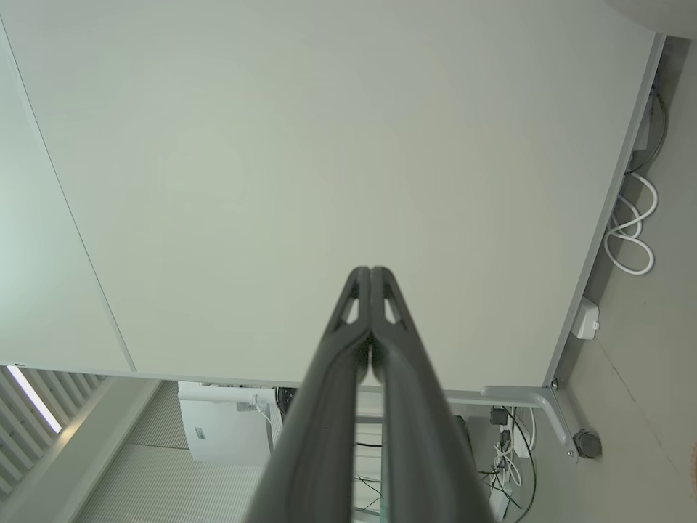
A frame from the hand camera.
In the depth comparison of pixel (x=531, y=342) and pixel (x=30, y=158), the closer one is pixel (x=30, y=158).
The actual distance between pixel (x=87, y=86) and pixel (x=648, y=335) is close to 117.2 centimeters.
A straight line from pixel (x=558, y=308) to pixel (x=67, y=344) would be 130.4 centimeters long.
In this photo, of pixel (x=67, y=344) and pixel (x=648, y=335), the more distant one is pixel (x=67, y=344).
